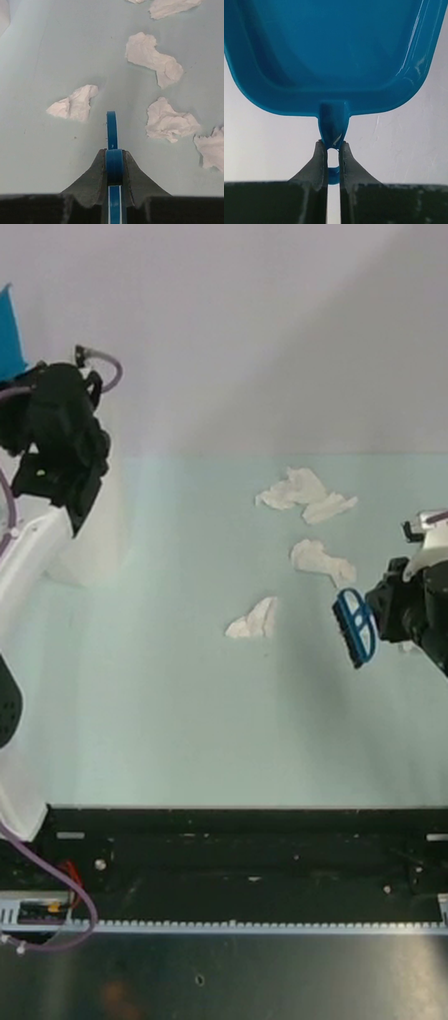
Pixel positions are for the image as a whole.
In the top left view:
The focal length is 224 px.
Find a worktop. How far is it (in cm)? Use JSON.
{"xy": [7, 151], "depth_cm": 42.1}
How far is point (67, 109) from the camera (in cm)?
42.2
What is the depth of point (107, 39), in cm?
45.2
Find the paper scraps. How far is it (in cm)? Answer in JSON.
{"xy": [169, 121], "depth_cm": 38.0}
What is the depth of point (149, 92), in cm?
40.4
